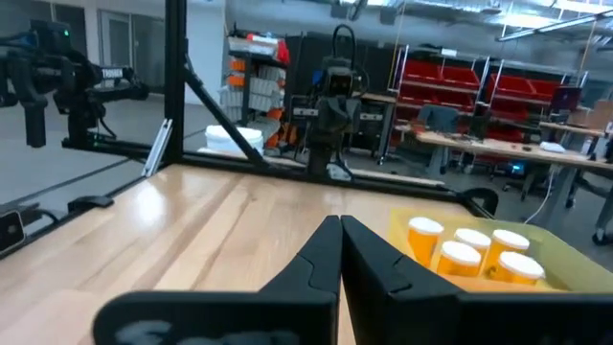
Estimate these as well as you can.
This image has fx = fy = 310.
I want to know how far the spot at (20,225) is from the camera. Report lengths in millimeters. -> 371mm
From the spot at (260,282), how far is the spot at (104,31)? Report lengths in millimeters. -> 5916mm
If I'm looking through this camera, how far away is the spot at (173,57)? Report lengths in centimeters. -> 68.7cm
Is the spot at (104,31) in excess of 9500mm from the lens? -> no
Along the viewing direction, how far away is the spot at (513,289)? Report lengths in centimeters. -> 32.0cm
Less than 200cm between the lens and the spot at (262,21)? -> no
